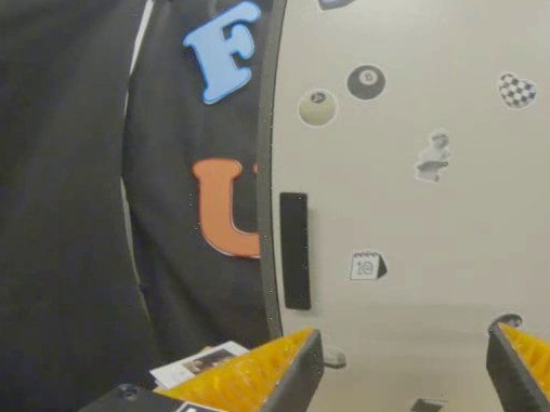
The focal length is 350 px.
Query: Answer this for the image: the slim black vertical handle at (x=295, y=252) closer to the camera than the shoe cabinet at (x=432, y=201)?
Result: no
